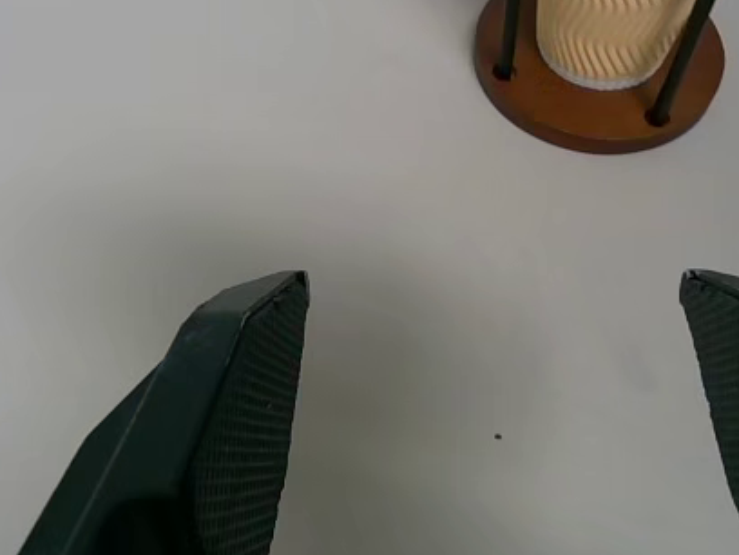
range to the spot at pixel (495,240) (inches) = 10.4
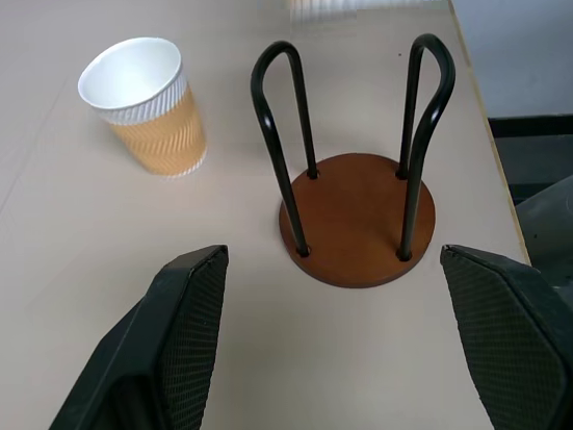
range to the spot at pixel (164,158) (inches) = 12.4
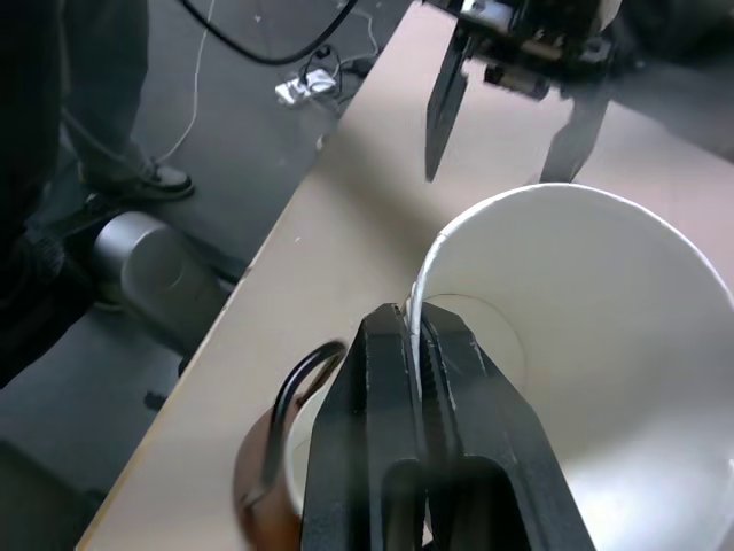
range to the spot at pixel (228,317) (inches) = 12.3
